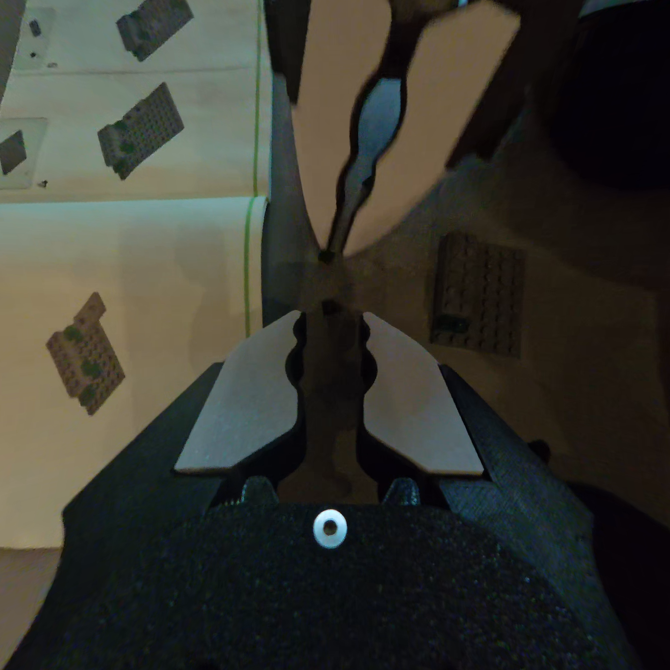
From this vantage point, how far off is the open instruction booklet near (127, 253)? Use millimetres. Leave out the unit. 148
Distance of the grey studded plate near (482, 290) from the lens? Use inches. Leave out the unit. 6.5
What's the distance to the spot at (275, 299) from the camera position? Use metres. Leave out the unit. 0.166
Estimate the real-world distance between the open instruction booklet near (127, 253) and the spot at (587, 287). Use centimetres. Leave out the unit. 26.1
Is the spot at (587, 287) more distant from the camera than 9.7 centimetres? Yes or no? Yes.
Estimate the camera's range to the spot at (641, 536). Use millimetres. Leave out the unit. 129
